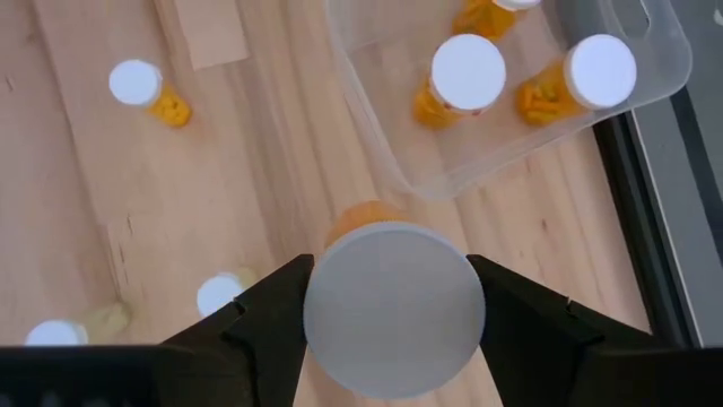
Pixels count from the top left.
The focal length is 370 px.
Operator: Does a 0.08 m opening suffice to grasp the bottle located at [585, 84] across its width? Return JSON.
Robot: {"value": true}
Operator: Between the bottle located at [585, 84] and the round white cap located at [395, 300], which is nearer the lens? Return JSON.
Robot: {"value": "round white cap"}
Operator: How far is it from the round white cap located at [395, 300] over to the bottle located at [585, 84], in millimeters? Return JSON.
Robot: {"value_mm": 211}
